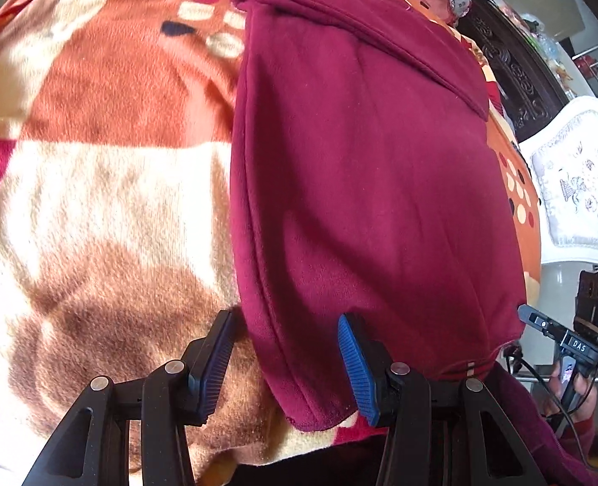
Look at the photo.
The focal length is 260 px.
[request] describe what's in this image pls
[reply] Open black gripper jaws are over a maroon piece of clothing laid on a patterned orange, cream and brown blanket, with another hand-held device and a white chair at the right.
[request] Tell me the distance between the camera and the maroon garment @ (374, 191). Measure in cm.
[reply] 16.2
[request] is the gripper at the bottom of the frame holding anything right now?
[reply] No, its jaws are open and don't appear to be gripping anything.
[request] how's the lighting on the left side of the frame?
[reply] It's bright, with the pale parts close to washed out.
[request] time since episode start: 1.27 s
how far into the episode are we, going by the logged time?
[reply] We're 1.27 s into the episode.
